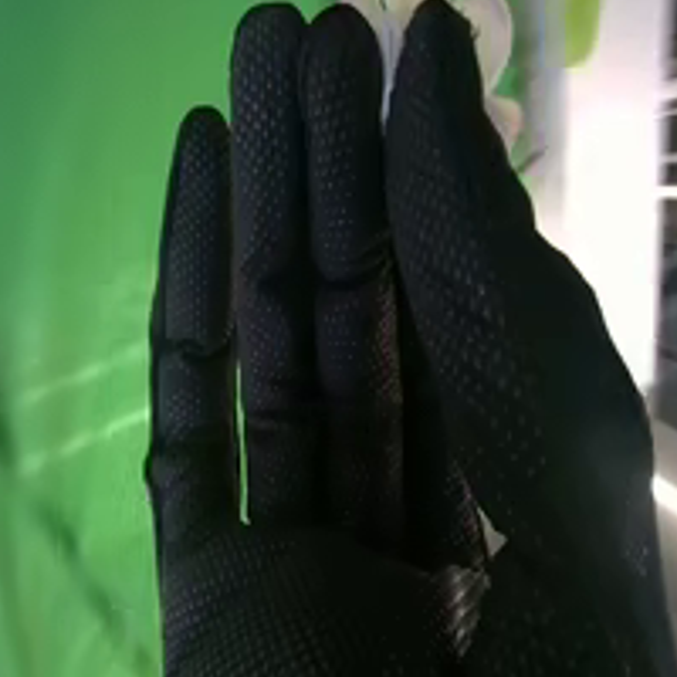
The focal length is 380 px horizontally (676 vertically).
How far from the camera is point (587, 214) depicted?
294.5cm

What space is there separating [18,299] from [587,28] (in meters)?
3.351

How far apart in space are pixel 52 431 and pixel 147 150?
51.3 cm

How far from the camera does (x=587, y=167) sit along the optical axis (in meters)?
2.896

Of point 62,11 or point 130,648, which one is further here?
point 130,648

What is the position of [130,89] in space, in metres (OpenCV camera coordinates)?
(-0.563, -0.379, 1.017)

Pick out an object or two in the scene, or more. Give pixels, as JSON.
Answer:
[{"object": "pale-petalled flower", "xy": [492, 32]}]

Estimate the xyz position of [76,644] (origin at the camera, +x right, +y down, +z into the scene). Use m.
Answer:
(-0.790, 0.519, 1.130)

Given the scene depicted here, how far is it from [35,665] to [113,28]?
103.8 cm

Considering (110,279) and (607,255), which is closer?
(110,279)

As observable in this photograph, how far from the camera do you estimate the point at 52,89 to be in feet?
3.116

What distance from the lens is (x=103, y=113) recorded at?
0.999 meters

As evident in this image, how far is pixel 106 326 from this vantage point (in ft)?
3.527

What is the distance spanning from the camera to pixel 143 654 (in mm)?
1229

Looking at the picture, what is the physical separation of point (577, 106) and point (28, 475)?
3.322 meters

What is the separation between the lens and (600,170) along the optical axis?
9.744 ft

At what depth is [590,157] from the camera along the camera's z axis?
2.899 m

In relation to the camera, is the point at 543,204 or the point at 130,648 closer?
the point at 130,648
